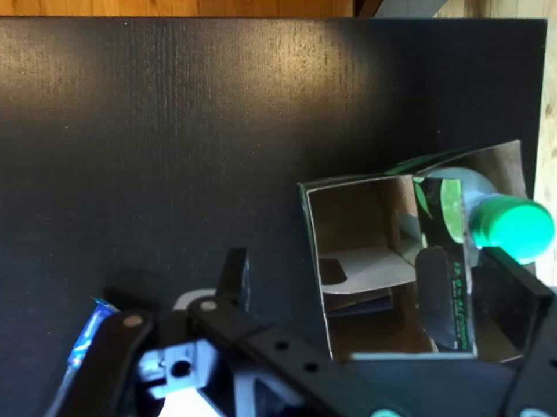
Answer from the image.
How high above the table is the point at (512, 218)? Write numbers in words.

seventeen centimetres

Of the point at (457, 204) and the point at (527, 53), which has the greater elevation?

the point at (457, 204)

